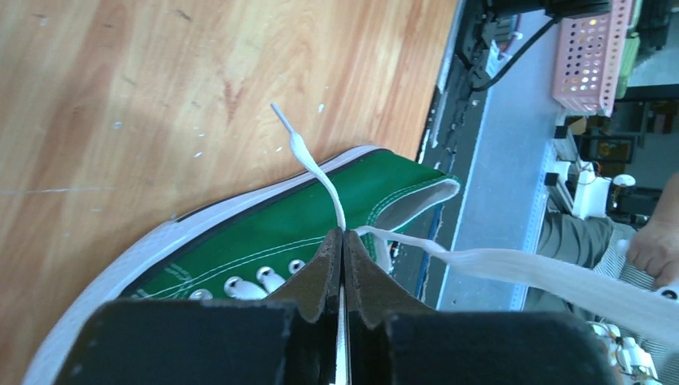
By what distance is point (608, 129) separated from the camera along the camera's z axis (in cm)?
341.1

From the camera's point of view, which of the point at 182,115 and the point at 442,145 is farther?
the point at 442,145

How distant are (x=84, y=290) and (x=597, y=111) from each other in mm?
898

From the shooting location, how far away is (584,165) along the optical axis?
933 millimetres

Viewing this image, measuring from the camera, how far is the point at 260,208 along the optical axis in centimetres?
19.2

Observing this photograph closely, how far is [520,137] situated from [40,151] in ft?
2.059

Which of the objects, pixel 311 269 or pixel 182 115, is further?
pixel 182 115

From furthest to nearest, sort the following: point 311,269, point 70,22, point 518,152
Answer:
point 518,152, point 70,22, point 311,269

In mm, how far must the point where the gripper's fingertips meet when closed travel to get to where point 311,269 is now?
51

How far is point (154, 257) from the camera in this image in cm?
15.6

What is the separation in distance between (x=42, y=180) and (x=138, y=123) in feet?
0.149

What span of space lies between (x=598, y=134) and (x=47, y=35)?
377.2cm

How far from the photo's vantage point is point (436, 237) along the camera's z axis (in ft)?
1.313

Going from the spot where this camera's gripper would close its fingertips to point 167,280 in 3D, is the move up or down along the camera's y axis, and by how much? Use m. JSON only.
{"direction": "down", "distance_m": 0.020}

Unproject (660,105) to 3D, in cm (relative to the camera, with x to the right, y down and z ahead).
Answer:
(326.0, -93.4, 354.3)

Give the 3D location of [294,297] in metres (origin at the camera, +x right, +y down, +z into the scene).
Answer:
(-0.012, 0.023, 0.080)

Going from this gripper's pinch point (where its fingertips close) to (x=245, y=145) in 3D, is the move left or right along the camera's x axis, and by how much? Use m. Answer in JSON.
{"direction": "left", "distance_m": 0.059}

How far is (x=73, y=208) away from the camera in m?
0.151

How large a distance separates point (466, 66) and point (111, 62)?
14.41 inches

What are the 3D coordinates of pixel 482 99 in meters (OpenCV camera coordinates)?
(0.176, -0.125, 0.445)

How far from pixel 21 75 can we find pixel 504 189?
578mm

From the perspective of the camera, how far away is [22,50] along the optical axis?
133mm

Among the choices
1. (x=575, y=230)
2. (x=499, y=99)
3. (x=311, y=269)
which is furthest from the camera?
(x=575, y=230)

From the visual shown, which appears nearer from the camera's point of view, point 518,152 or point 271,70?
point 271,70

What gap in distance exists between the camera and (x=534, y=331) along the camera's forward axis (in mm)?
33

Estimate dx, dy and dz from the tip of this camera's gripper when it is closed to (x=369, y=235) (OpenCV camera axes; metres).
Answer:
(0.016, 0.007, 0.068)

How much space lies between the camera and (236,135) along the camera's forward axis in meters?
0.204
